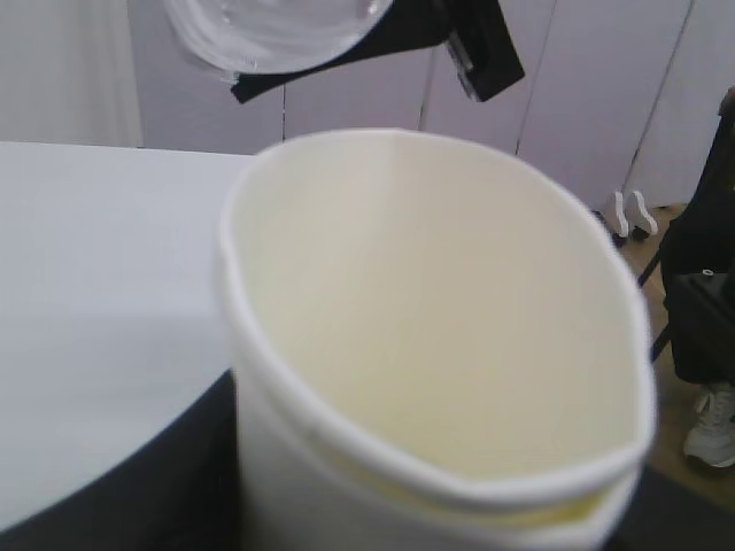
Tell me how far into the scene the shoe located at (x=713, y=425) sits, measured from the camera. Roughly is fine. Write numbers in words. one thousand one hundred sixty-five millimetres
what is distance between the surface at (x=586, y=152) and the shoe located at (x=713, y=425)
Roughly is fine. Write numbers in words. nine hundred forty-two millimetres
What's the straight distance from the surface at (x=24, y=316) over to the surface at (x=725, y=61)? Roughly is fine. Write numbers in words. two thousand thirteen millimetres
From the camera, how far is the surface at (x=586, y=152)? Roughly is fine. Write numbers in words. one thousand eight hundred seventeen millimetres
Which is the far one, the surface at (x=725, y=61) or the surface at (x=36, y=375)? the surface at (x=725, y=61)
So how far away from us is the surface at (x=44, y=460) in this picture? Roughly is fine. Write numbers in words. two hundred thirty-nine millimetres
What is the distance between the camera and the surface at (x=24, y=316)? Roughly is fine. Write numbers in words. three hundred eleven millimetres
